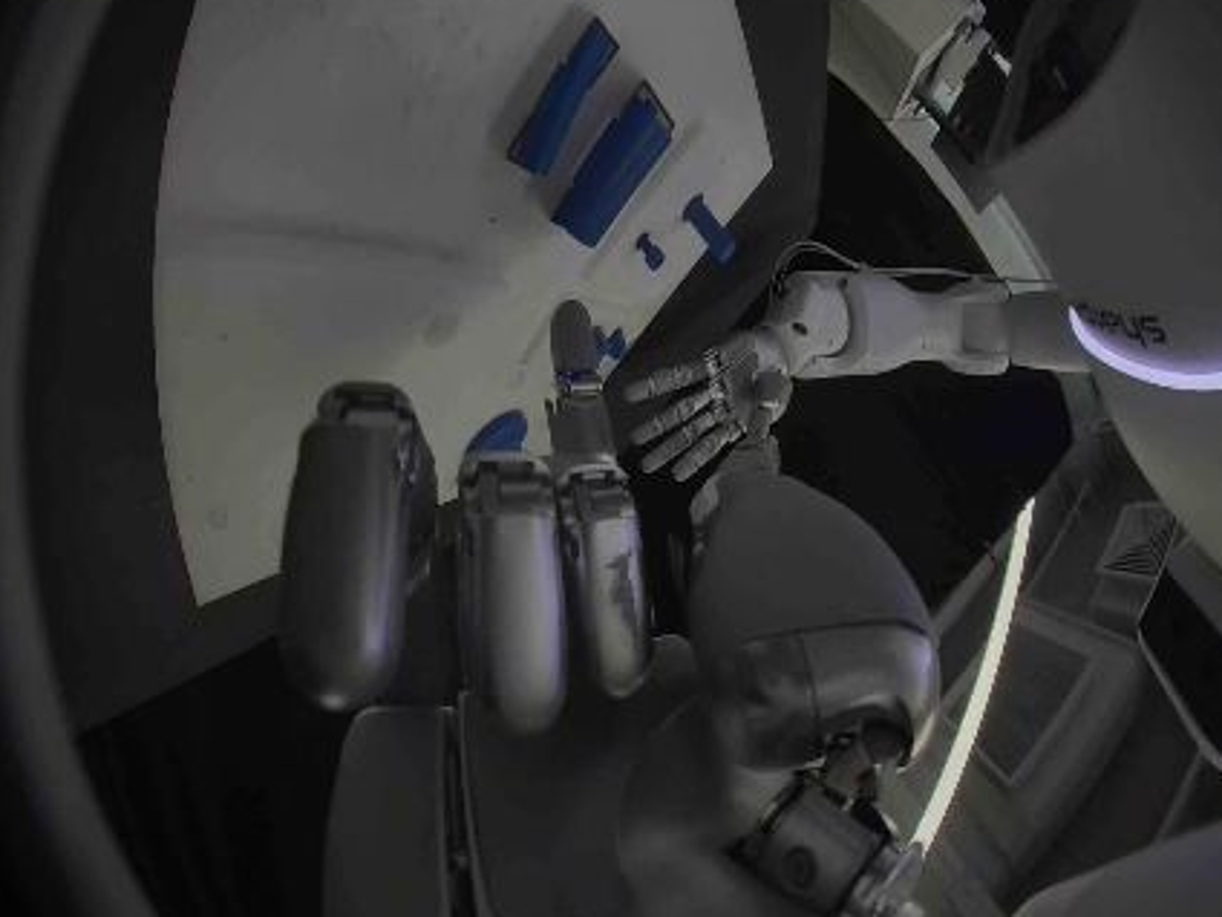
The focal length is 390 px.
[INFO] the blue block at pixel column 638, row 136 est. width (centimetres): 2.9
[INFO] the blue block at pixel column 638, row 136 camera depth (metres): 0.166
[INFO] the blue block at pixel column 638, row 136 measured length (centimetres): 6.8
